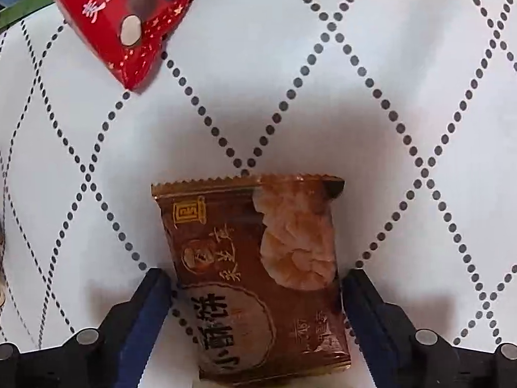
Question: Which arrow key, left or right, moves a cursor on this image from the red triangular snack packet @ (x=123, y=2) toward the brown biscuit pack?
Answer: right

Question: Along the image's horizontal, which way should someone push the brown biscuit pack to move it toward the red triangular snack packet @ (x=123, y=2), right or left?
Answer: left

